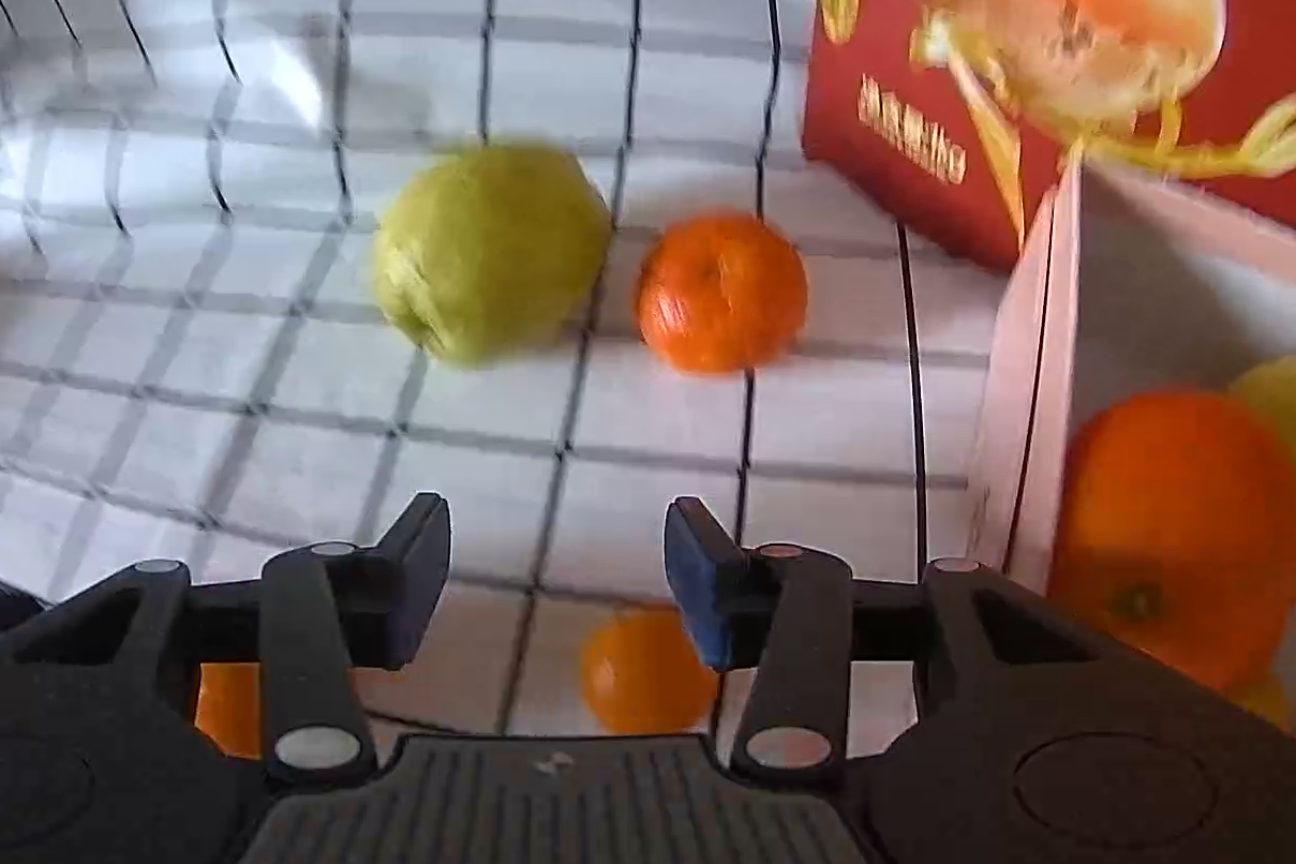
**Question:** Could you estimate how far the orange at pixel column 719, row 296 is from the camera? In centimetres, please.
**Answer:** 19.3 cm.

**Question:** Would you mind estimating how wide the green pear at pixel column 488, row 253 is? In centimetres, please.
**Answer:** 6.5 cm.

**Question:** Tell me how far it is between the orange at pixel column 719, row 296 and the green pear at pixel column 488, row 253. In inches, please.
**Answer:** 2.3 in.

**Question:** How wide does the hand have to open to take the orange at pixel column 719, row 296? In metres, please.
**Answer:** 0.044 m.

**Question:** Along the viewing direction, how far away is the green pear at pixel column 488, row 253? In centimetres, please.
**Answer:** 19.1 cm.

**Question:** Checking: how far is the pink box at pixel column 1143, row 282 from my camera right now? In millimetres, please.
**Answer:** 162 mm.

